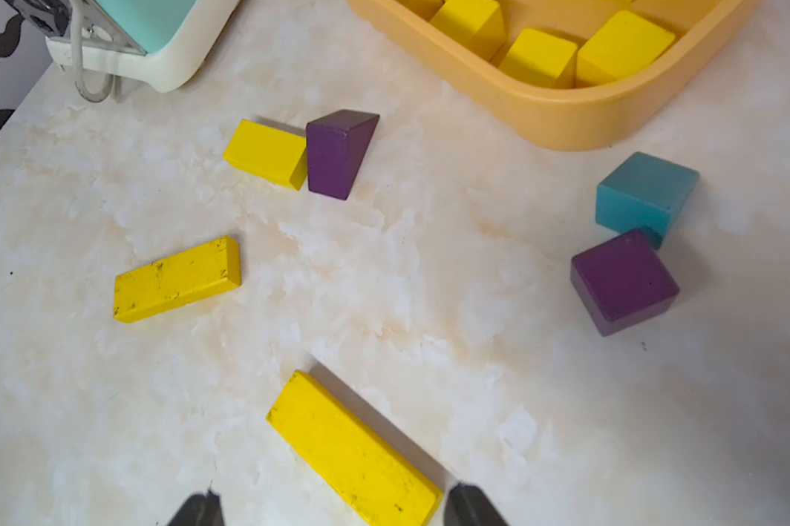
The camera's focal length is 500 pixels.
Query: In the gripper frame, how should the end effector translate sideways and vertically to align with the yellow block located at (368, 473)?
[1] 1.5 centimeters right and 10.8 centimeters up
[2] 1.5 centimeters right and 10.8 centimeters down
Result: [2]
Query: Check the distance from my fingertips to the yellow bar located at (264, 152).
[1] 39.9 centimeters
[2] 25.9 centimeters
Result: [2]
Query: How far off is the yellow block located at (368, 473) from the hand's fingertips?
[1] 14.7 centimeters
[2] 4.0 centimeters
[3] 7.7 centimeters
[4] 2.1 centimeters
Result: [1]
